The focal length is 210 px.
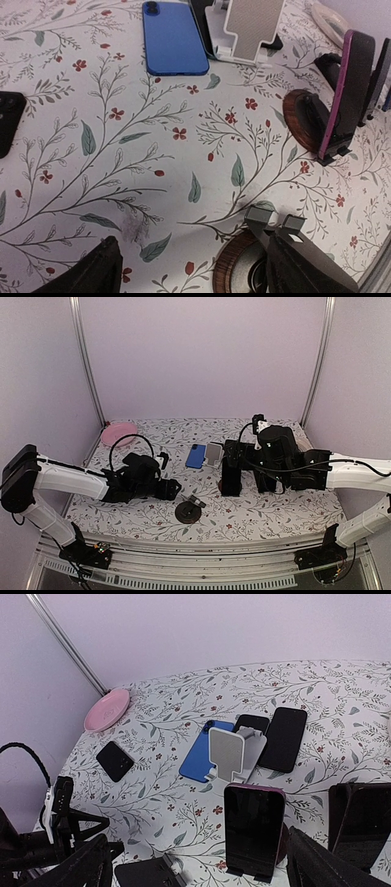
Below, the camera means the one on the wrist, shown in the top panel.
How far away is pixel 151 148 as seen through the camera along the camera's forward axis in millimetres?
181

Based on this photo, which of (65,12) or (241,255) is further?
(65,12)

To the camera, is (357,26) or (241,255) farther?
(357,26)

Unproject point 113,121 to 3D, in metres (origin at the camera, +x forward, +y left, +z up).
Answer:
(0.182, 0.074, 0.020)

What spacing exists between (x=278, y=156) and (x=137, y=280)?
0.18m

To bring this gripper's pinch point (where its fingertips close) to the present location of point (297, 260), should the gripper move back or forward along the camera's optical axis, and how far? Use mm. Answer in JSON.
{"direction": "back", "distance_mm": 28}

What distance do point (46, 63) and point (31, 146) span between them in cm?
10.2

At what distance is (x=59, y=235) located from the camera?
134 mm

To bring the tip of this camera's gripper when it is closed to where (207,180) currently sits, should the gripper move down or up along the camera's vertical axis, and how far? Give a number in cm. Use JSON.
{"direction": "up", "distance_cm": 1.9}

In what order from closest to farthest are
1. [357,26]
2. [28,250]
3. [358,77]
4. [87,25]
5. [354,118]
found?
1. [28,250]
2. [358,77]
3. [354,118]
4. [87,25]
5. [357,26]

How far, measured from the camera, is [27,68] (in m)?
0.18

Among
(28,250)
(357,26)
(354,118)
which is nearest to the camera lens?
(28,250)

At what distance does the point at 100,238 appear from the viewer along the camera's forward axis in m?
0.14

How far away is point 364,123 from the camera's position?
0.26 meters

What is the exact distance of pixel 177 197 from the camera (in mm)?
171

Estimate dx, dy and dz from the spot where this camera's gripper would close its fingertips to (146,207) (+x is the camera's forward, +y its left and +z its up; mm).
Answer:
(68, 38, 0)

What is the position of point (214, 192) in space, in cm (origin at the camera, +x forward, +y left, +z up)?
(18.0, -1.8, -4.3)

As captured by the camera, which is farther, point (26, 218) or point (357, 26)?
point (357, 26)

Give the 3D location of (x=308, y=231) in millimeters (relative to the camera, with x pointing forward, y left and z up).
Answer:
(187, -122, -94)

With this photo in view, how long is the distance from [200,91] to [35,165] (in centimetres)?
18.0

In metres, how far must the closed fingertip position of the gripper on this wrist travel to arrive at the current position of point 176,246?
0.07

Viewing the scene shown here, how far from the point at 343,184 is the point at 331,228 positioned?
0.213ft

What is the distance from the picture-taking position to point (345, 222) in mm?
203

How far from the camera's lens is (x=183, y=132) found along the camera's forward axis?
0.19 metres

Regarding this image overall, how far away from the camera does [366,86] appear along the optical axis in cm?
17.6

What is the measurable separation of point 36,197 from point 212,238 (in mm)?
156

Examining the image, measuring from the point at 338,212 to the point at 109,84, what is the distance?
302mm
